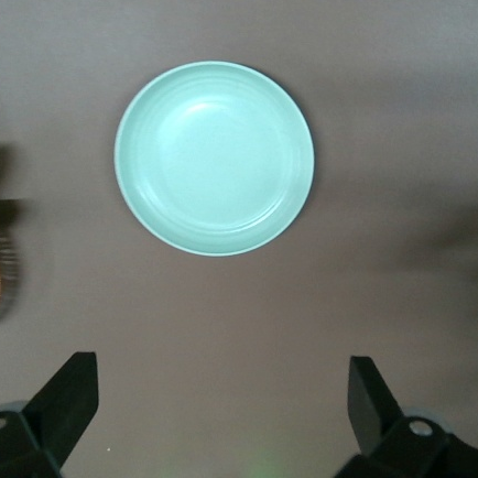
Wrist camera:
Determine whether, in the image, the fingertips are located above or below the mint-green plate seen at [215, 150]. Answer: Below
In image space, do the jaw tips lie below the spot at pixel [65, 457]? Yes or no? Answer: No
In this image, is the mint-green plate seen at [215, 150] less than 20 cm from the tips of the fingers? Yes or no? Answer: No
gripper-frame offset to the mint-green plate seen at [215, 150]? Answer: 2.7 cm to the left / 10.8 cm up / 28.9 cm forward
